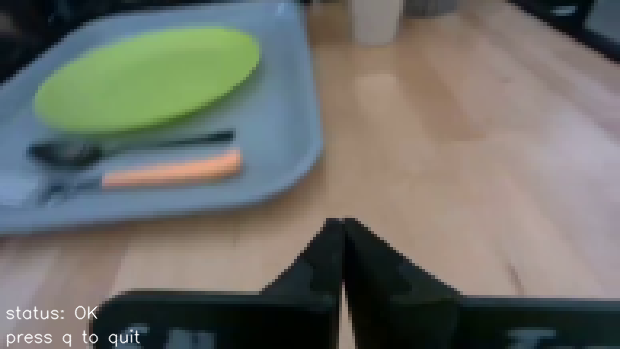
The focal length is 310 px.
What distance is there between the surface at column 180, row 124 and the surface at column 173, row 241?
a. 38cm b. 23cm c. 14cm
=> c. 14cm
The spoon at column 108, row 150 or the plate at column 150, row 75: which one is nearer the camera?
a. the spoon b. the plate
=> a. the spoon
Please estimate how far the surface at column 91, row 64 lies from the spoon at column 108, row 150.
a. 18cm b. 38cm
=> a. 18cm
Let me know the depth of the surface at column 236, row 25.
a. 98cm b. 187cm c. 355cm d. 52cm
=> d. 52cm
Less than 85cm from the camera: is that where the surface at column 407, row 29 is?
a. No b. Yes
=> b. Yes
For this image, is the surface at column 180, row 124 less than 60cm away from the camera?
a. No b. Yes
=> b. Yes
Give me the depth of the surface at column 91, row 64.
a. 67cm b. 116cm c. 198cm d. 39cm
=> d. 39cm
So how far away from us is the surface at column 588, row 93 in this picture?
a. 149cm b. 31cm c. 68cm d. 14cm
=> b. 31cm
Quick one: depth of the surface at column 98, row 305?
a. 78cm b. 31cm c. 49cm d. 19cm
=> d. 19cm
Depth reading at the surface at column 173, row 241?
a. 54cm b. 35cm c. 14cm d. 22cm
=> d. 22cm
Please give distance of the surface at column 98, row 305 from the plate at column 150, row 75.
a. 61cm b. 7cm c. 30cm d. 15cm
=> c. 30cm
